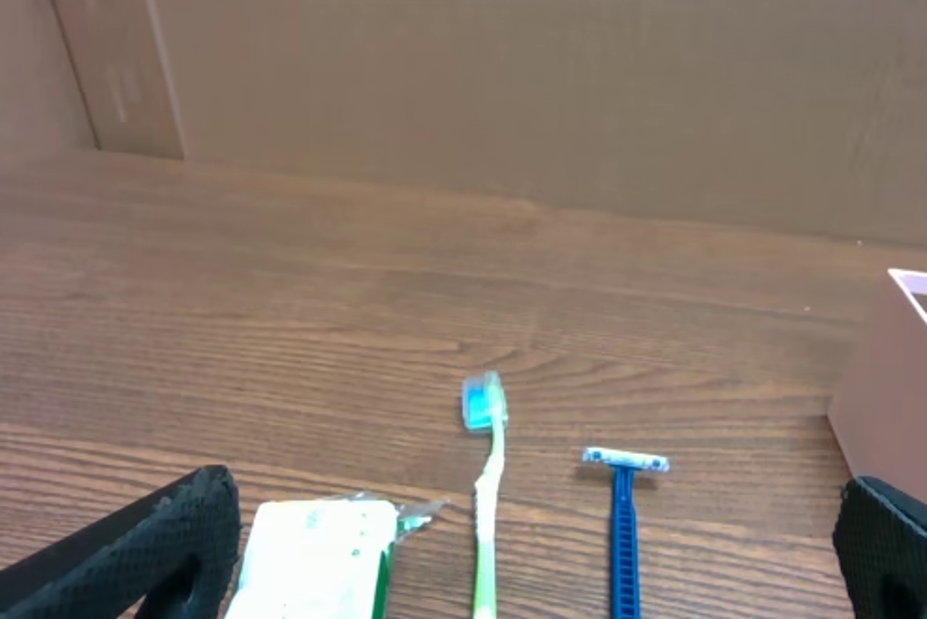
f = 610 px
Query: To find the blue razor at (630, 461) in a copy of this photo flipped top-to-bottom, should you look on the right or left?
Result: Right.
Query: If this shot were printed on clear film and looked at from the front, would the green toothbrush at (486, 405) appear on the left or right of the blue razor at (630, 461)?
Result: Left.
